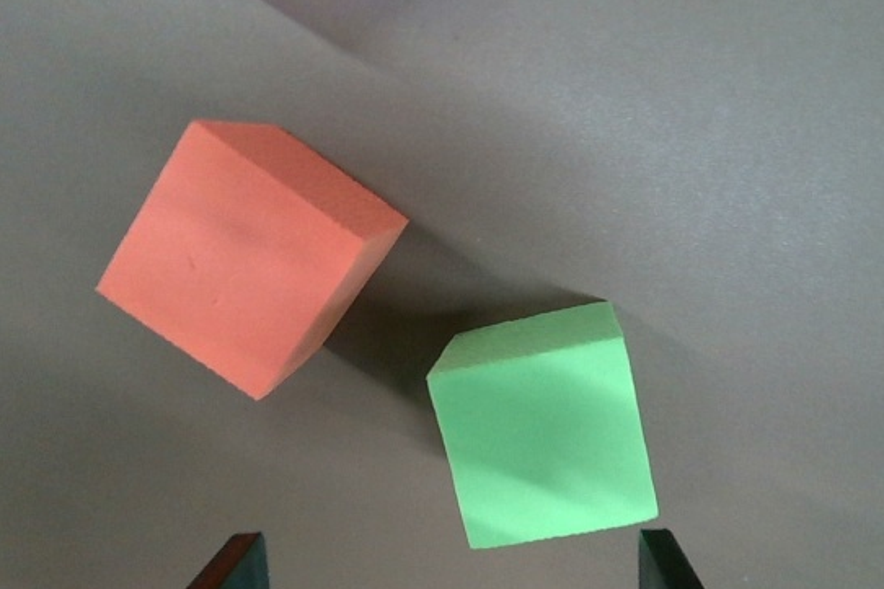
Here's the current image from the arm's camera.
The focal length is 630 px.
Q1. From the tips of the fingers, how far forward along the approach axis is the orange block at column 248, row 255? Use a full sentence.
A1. The forward offset of the orange block at column 248, row 255 from the gripper's fingertips along the gripper's axis is 1.0 inches.

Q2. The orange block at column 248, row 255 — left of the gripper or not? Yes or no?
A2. Yes

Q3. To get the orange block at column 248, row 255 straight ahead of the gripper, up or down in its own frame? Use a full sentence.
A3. In the gripper's frame, pointing straight at the orange block at column 248, row 255 requires the gripper to move up.

